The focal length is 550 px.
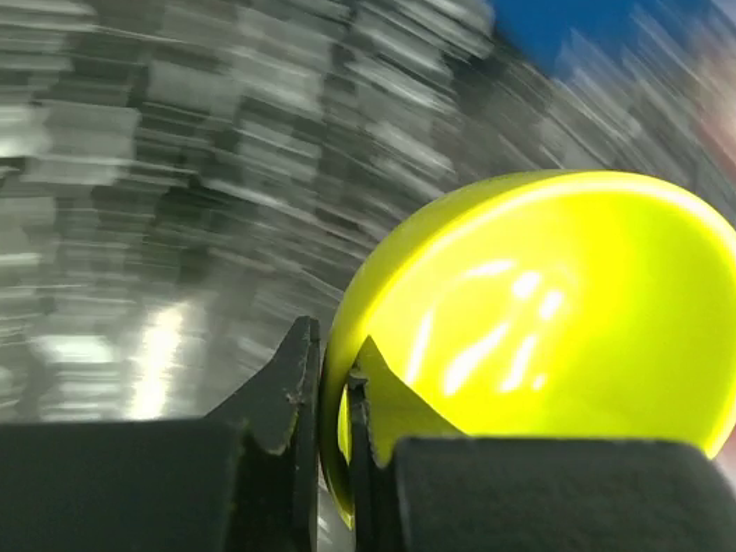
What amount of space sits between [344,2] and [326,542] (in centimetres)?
42.0

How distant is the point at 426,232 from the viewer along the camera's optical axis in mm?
117

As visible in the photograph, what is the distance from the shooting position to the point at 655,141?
60.0 centimetres

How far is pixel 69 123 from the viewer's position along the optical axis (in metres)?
0.319

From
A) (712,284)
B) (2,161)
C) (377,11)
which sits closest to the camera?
(712,284)

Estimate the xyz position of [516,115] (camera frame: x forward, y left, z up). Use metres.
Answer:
(0.497, -0.134, 0.146)

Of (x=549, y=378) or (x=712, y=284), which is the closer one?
(x=712, y=284)

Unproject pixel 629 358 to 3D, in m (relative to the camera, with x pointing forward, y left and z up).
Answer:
(0.166, -0.078, -0.025)

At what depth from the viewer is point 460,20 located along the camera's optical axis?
0.457 meters

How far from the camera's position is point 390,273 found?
0.115 meters

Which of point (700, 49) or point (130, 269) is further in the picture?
point (700, 49)

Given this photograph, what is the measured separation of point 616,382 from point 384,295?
9.5 cm

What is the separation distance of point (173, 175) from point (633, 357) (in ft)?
0.964

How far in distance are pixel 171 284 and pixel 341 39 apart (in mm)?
219

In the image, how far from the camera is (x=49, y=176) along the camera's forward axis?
317 millimetres

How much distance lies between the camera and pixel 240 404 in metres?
0.088

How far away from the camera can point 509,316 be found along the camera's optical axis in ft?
0.559

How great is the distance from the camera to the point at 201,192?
0.363 metres

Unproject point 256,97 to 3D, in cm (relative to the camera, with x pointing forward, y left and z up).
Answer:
(37.6, 7.9, 12.5)

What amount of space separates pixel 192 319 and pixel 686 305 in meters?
0.300

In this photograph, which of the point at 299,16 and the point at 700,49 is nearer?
the point at 299,16

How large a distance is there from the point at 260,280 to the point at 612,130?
401 millimetres

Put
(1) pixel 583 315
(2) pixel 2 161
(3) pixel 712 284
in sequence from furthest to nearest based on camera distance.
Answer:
1. (2) pixel 2 161
2. (1) pixel 583 315
3. (3) pixel 712 284
